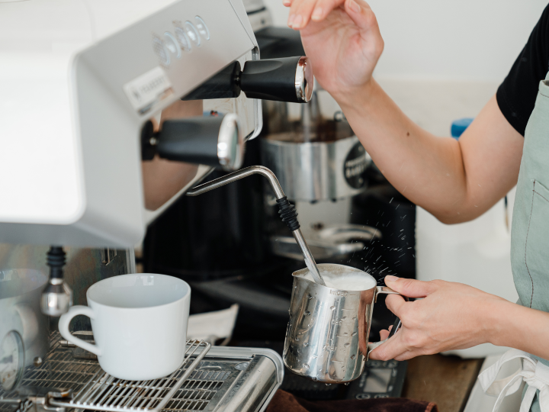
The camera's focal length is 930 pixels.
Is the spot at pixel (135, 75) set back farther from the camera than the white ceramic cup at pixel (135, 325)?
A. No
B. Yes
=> A. No
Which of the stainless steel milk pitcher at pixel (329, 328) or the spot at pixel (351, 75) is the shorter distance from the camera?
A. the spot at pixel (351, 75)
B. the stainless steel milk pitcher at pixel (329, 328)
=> B. the stainless steel milk pitcher at pixel (329, 328)
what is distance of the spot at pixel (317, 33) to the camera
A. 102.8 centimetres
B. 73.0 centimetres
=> A. 102.8 centimetres
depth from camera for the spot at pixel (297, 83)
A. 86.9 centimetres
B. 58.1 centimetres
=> A. 86.9 centimetres
